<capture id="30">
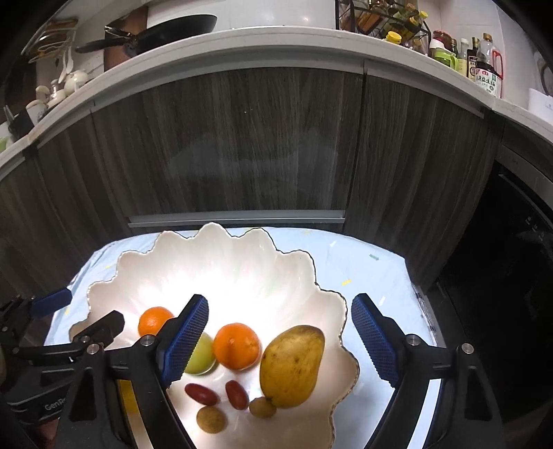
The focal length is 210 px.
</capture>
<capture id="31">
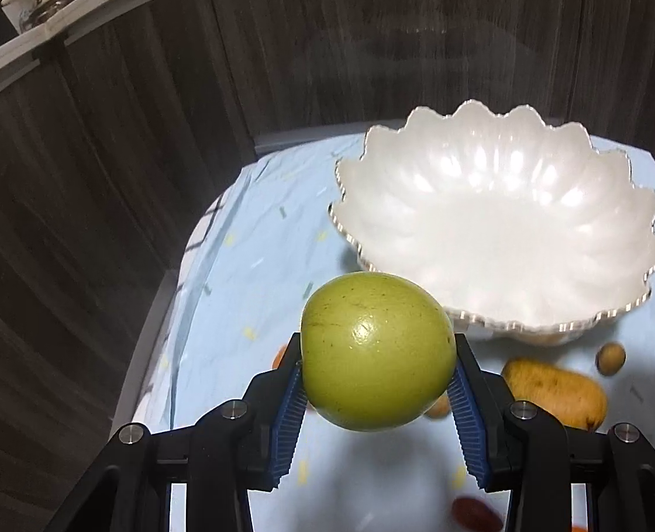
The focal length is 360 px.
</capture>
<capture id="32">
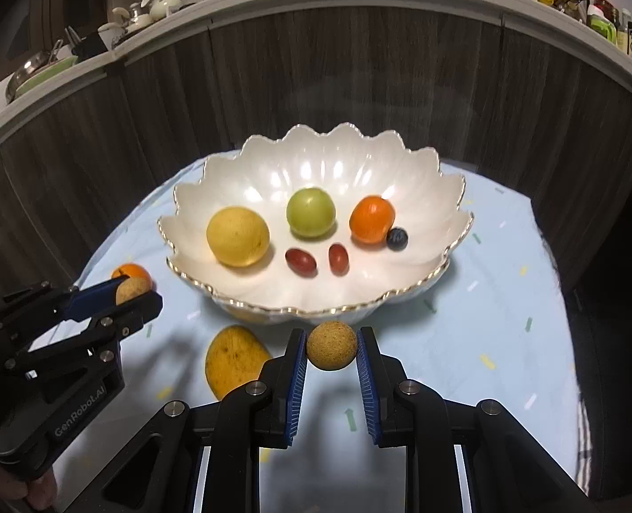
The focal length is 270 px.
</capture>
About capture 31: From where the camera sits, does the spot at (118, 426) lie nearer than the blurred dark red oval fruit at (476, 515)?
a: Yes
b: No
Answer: b
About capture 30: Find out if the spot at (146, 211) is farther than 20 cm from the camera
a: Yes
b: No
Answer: a
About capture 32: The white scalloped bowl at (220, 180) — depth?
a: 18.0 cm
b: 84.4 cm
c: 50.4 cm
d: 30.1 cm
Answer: d
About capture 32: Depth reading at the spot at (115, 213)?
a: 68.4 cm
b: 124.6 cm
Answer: a
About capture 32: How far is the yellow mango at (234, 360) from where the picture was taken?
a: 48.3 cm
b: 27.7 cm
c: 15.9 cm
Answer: c
